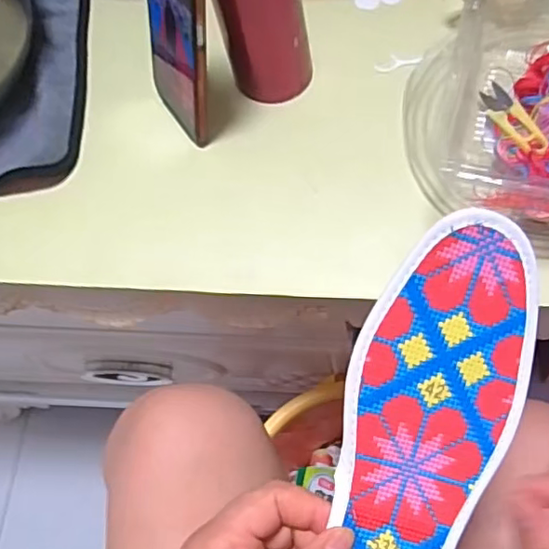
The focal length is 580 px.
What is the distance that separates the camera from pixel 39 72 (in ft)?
1.955

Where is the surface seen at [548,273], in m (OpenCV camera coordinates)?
(0.219, -0.002, 0.446)

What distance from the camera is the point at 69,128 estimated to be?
570mm

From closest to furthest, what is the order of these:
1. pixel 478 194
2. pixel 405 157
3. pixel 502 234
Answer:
pixel 502 234 < pixel 478 194 < pixel 405 157

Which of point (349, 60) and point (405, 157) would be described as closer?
point (405, 157)

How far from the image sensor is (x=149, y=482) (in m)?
0.406

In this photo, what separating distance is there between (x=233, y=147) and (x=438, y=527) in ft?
1.241

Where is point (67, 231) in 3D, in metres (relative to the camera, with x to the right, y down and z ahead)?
(-0.161, -0.027, 0.534)

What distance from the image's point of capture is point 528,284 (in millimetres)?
258

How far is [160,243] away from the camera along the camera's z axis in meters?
0.516

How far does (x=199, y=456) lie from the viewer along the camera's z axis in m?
0.409

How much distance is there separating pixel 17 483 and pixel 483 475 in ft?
2.854

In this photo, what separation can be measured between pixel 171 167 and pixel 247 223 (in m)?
0.084

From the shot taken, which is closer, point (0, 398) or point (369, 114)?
point (369, 114)

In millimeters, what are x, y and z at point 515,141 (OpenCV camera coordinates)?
(192, -102, 465)

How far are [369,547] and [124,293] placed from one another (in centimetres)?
33.3

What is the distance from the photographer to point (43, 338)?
73.9 centimetres

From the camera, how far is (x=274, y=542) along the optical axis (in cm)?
26.7

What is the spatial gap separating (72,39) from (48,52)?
27mm

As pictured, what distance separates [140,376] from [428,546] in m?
0.533

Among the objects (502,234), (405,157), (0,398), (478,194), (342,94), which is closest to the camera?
(502,234)

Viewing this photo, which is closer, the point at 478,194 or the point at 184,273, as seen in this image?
the point at 478,194

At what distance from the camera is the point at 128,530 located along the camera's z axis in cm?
40.2
